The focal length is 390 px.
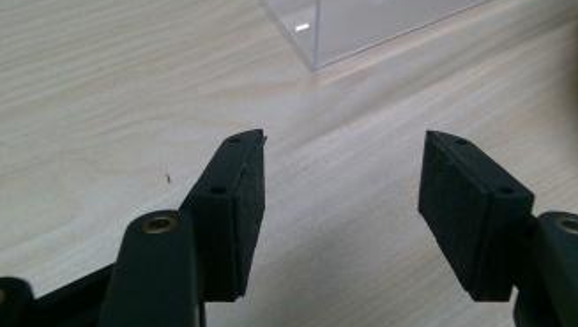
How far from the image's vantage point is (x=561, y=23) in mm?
185

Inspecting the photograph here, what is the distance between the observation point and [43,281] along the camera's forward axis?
0.430 feet

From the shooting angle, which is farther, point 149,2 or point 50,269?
point 149,2

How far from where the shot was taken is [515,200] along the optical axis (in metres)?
0.066

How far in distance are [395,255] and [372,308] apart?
0.020 meters

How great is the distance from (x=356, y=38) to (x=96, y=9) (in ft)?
0.421

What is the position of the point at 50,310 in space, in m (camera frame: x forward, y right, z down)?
(0.066, -0.039, 0.024)

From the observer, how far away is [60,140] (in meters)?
0.158

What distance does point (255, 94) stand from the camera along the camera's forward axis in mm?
167

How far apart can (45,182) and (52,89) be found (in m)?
0.046

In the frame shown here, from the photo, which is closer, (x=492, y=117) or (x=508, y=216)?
(x=508, y=216)

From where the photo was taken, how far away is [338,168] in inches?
5.85

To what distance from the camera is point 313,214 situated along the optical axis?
0.458 feet

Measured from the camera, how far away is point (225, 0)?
19.6cm

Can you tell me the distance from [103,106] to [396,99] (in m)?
0.124

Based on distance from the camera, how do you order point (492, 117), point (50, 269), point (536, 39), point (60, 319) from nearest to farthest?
1. point (60, 319)
2. point (50, 269)
3. point (492, 117)
4. point (536, 39)

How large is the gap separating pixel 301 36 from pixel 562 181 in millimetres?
129

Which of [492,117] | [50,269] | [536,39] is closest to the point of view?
[50,269]

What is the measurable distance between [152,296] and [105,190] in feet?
0.336

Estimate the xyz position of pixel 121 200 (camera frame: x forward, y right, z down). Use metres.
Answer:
(0.144, -0.061, 0.014)

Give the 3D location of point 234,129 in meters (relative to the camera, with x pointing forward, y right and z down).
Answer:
(0.159, -0.022, -0.014)

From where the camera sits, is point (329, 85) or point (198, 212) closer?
point (198, 212)

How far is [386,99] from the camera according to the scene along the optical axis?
164 mm
